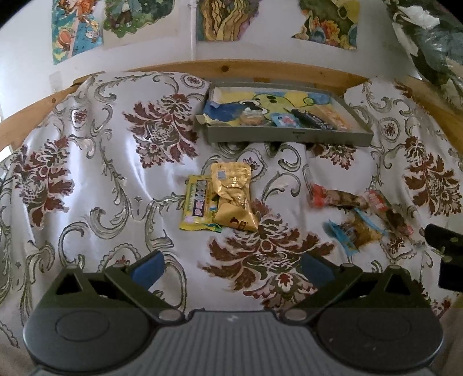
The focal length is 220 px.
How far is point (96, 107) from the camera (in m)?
0.323
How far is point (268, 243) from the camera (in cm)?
28.5
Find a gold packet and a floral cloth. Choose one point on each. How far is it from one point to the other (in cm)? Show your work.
Gold packet: pixel (230, 178), depth ≈ 31.7 cm
Floral cloth: pixel (92, 189), depth ≈ 27.9 cm
Gap in the image plane ≈ 21.4 cm
Depth gap = 31.7 - 27.9 = 3.8 cm
Distance = sqrt(gap in the image plane^2 + depth gap^2) = sqrt(21.4^2 + 3.8^2) = 21.7 cm
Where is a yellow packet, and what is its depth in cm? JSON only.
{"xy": [200, 208], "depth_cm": 30.9}
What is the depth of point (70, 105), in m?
0.319
